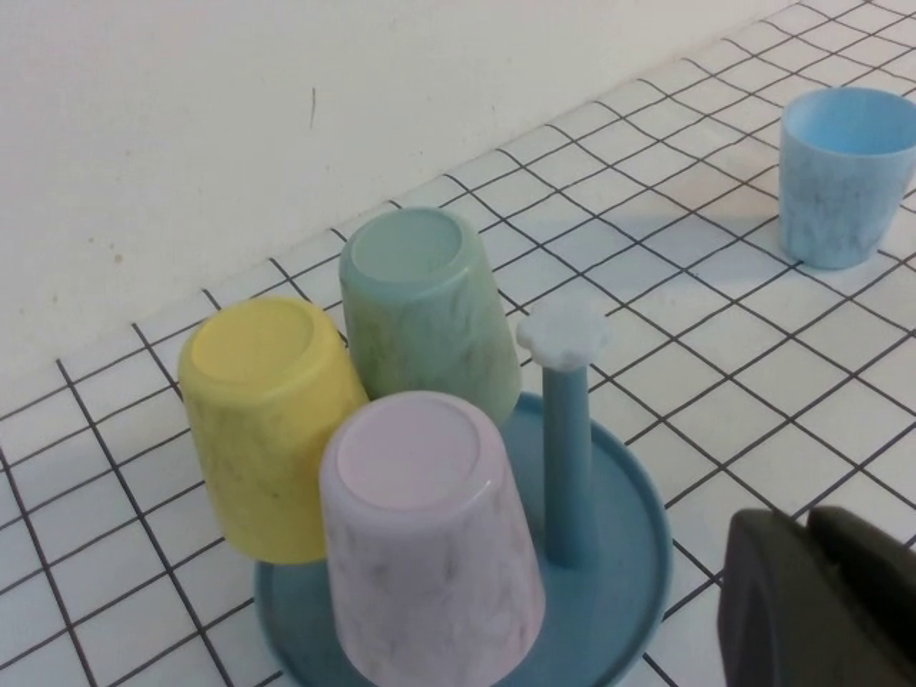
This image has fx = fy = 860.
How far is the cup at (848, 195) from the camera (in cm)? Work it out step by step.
Real size ≈ 10.7 cm
Edges: (848, 88), (848, 266)
Apparent size = 266 - 88 = 178 px
Depth = focal length * real size / apparent size = 860 * 10.7 / 178 = 51.7 cm
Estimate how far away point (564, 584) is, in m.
0.399
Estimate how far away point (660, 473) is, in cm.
44.3
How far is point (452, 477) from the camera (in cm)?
27.8
